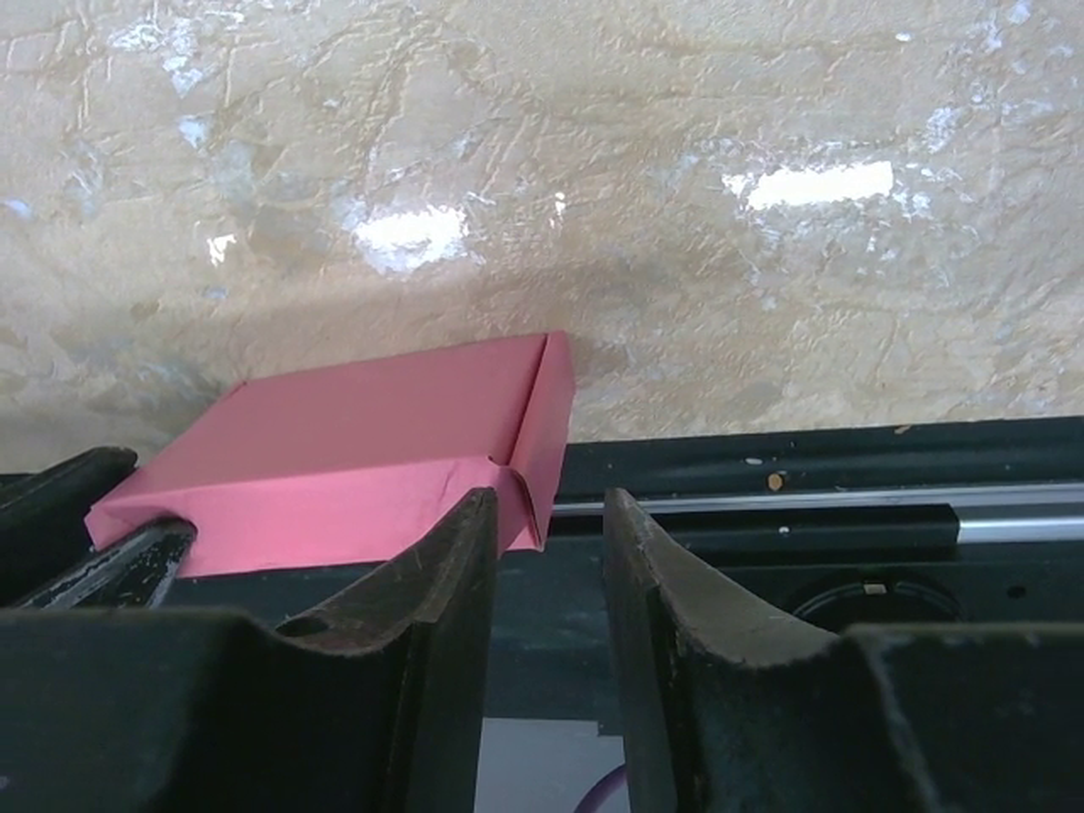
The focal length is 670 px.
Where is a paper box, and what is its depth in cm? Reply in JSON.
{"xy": [332, 464], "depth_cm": 17.0}
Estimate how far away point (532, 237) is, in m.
0.21
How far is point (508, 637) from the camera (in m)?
0.30
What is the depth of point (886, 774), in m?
0.03
